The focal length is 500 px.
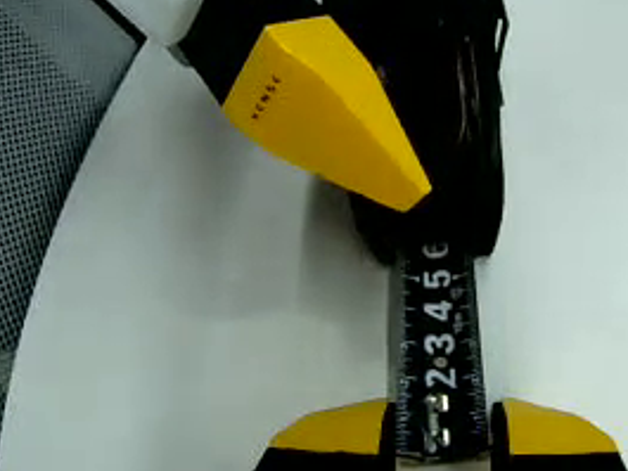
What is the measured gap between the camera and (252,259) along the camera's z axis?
0.183 m

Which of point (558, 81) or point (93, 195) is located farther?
point (93, 195)

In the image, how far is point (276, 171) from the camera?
20.1 cm

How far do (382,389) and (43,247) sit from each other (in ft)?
0.662

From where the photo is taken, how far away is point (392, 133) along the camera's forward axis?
0.381 ft

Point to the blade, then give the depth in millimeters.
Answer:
[439, 344], 135 millimeters

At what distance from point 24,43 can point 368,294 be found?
0.796 ft

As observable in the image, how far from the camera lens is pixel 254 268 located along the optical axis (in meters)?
0.181

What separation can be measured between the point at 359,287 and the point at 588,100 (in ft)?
0.380

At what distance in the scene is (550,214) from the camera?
0.153 metres

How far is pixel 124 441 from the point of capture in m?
0.161

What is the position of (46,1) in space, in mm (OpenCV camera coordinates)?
(-176, -131, 257)

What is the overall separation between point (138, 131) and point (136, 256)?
78 mm

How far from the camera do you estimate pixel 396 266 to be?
155 mm

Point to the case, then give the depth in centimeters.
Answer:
(434, 84), 12.1 centimeters

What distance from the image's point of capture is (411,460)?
0.417 feet

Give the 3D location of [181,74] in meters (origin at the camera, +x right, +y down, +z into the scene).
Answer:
(-0.077, -0.085, 0.264)

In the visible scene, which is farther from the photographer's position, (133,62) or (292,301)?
(133,62)

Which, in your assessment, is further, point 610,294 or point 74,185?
point 74,185
